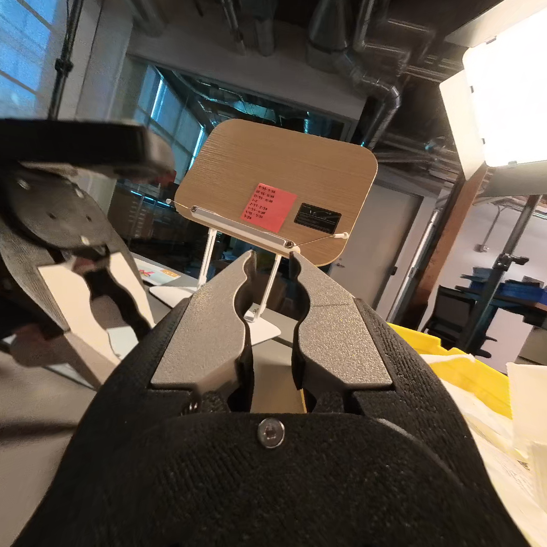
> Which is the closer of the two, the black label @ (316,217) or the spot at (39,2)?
The black label @ (316,217)
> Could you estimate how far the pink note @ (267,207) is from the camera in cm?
40.5cm
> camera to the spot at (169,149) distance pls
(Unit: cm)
15.7cm
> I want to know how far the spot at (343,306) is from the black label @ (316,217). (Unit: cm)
31.4cm
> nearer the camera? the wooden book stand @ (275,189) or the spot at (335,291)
The spot at (335,291)
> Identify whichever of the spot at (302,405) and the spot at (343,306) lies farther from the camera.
The spot at (302,405)
